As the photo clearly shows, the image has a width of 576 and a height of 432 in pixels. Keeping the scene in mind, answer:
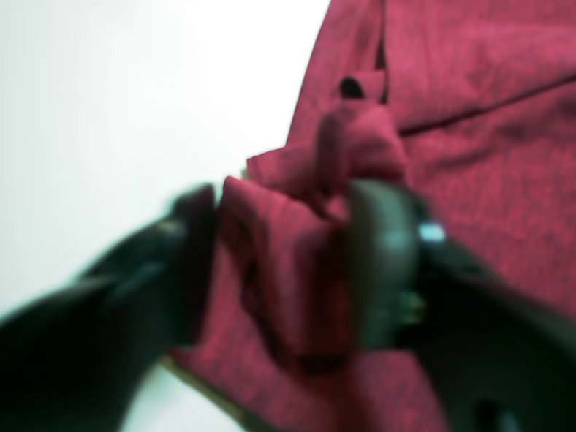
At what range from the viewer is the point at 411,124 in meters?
0.163

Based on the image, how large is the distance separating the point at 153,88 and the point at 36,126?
0.055 meters

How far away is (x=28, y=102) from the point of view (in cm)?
17.9

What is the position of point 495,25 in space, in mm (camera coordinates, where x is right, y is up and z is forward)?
(89, 81, 173)

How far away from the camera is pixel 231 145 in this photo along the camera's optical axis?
16.9cm

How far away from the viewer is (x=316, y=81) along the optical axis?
0.558 feet

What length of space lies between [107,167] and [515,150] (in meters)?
0.170

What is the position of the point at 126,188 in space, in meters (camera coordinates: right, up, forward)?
(-0.068, 0.012, 0.168)

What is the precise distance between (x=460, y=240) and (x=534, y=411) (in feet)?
0.329

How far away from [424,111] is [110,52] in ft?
0.458

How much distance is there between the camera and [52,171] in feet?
0.564

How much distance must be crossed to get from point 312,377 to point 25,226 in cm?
13.5

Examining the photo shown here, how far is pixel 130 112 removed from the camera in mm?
175

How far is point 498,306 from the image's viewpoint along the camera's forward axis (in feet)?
0.225

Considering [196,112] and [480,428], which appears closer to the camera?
[480,428]

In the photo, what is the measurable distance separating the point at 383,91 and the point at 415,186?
0.041 m

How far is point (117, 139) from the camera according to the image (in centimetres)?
17.3

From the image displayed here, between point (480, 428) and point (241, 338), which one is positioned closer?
point (480, 428)

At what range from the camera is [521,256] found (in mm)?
153

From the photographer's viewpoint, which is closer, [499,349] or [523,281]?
[499,349]

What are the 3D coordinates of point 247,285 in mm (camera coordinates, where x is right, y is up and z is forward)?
(-14, -25, 142)
